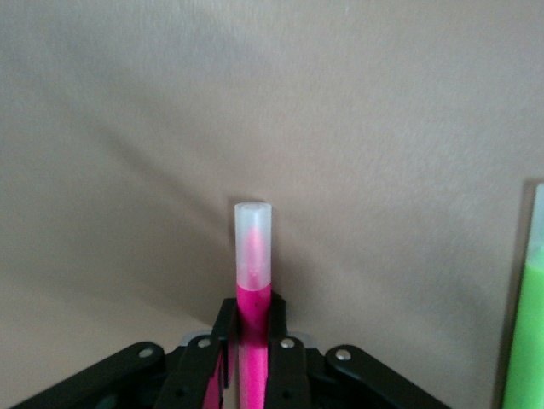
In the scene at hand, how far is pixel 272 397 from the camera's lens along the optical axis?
0.276ft

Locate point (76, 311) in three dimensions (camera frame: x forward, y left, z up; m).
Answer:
(0.160, 0.096, -0.052)

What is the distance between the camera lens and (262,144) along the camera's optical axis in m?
0.14

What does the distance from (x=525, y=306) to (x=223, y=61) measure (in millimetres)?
162

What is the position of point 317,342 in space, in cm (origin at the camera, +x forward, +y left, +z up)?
(15.5, -2.2, -6.5)

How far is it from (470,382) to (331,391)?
0.09 metres

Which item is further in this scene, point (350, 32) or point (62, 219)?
point (62, 219)

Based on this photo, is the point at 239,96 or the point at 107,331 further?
the point at 107,331

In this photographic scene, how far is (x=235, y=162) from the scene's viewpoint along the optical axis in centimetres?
13.8

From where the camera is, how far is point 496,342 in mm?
149

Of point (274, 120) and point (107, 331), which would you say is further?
point (107, 331)

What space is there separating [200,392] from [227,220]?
72mm

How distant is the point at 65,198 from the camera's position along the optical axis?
146mm

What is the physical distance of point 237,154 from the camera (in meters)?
0.14

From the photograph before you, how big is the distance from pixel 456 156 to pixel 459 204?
0.02m

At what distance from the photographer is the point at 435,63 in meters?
0.12

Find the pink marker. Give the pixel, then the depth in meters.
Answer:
[252,299], 0.138 meters

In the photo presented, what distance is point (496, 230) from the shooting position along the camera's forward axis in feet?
0.45
